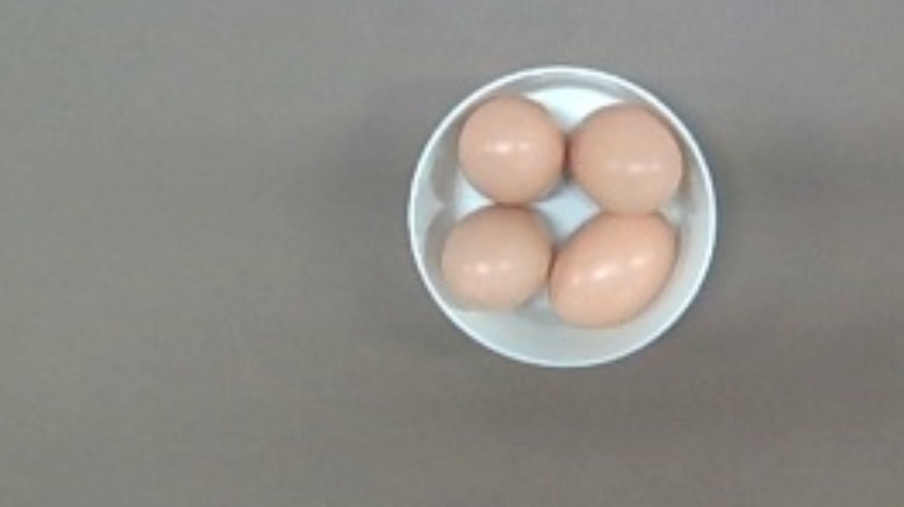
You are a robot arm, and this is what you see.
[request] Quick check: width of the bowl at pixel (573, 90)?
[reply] About 12.0 centimeters
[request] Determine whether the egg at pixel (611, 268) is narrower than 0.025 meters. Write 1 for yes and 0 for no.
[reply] 0
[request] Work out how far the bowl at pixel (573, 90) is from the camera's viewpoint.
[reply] About 53.6 centimeters
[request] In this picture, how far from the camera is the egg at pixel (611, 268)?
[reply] About 49.9 centimeters
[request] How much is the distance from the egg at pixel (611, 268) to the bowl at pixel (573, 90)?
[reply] About 8.0 centimeters
